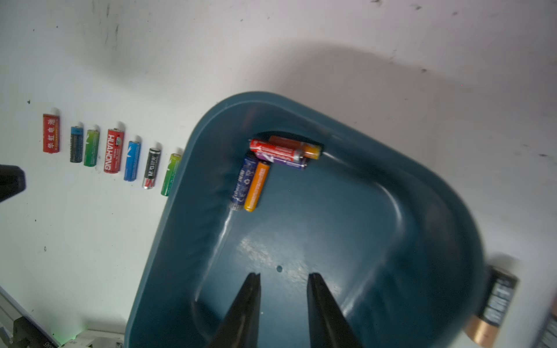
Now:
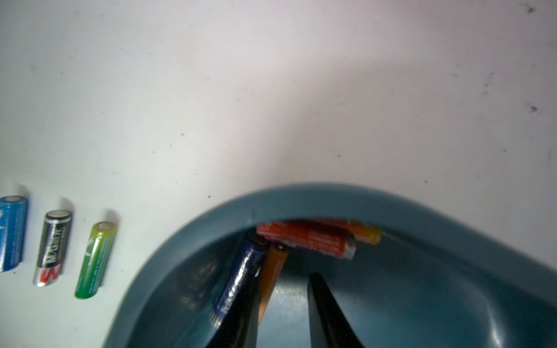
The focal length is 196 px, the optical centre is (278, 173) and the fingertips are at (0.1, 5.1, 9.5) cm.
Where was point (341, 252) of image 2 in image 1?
[292, 156]
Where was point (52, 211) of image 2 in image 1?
[152, 147]
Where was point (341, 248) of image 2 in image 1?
[292, 154]
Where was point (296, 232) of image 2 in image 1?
[269, 146]
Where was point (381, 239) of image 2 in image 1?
[320, 155]
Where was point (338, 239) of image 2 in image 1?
[291, 150]
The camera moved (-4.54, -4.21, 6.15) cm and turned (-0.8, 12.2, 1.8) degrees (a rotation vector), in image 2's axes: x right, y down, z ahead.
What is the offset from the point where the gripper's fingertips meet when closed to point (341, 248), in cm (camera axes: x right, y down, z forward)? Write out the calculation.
Same point in image 1: (292, 154)
Lens distortion: small, but non-square pixels can throw off triangulation
Estimated depth ≈ 8.4 cm
Right of the camera ≈ 2.7 cm
Down from the camera ≈ 3.0 cm
Offset = (right, down, depth) - fingertips = (2.7, 3.0, 8.4) - (0.1, 5.1, 9.5) = (2.6, -2.1, -1.1) cm
Would the fingertips close on that exact spot? no
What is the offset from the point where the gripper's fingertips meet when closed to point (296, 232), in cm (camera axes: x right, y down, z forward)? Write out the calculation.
Same point in image 1: (269, 146)
Lens distortion: small, but non-square pixels can throw off triangulation
Estimated depth ≈ 8.6 cm
Right of the camera ≈ 0.8 cm
Down from the camera ≈ 2.4 cm
Offset = (right, down, depth) - fingertips = (0.8, 2.4, 8.6) - (0.1, 5.1, 9.5) = (0.7, -2.7, -0.9) cm
Would the fingertips close on that exact spot? no
